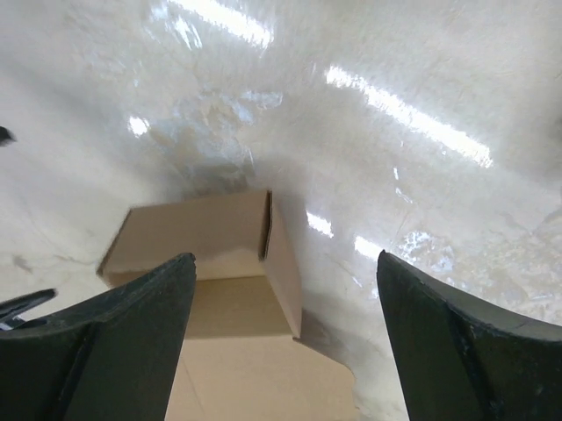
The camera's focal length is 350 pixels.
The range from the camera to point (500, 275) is 0.281 meters.
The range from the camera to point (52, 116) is 0.296 meters.
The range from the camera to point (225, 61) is 0.262 meters.
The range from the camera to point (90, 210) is 0.319 meters.
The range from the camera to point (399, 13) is 0.235 meters.
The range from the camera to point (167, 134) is 0.286 meters.
